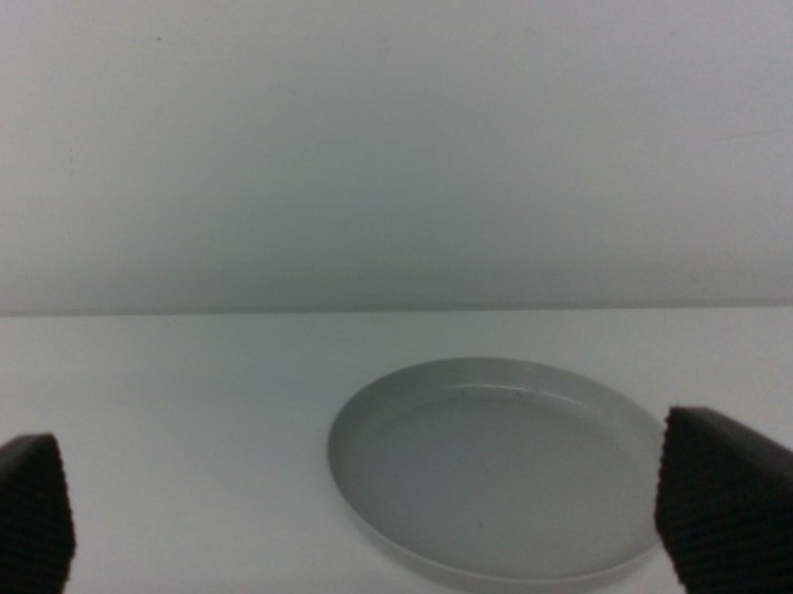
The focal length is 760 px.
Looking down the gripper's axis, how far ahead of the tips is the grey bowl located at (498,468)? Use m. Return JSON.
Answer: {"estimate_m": 0.276}
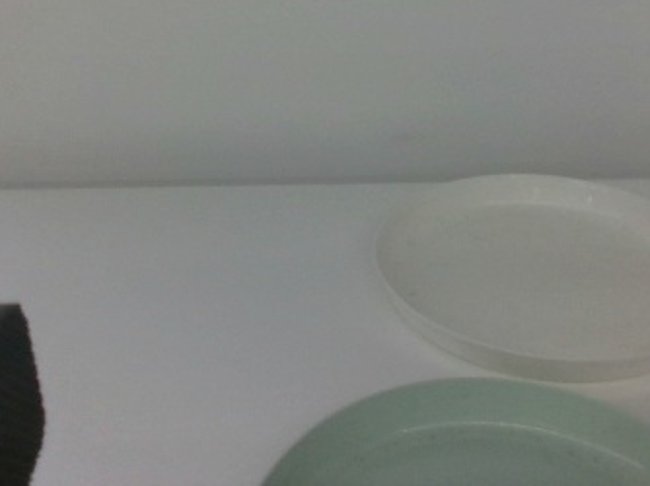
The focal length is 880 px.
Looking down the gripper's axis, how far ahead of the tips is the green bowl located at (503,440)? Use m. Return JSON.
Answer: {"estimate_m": 0.194}
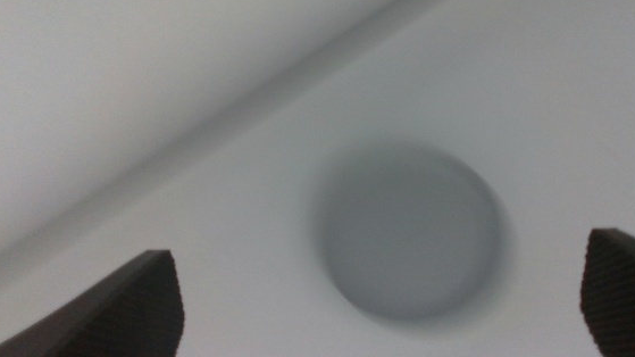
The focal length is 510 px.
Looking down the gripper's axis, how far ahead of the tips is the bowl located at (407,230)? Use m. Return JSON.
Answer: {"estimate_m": 0.367}
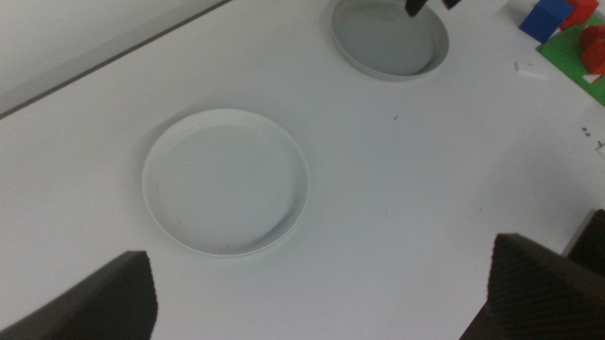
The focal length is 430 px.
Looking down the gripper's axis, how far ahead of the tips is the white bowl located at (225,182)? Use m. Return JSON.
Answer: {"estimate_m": 0.365}
